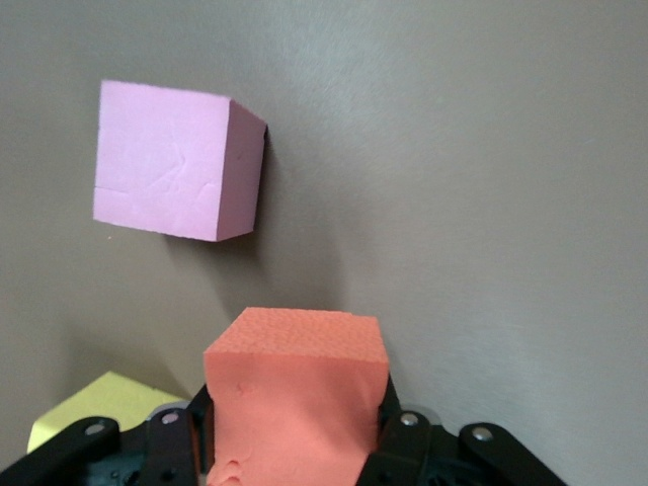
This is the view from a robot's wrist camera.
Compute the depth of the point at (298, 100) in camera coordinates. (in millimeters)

221 mm.

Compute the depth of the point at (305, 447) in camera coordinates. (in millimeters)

130 mm.

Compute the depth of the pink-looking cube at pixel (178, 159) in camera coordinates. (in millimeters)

171 mm.

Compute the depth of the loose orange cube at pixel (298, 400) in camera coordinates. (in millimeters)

129 mm.

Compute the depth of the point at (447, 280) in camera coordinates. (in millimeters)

224 mm.

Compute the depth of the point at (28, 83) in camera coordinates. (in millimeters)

237 mm.

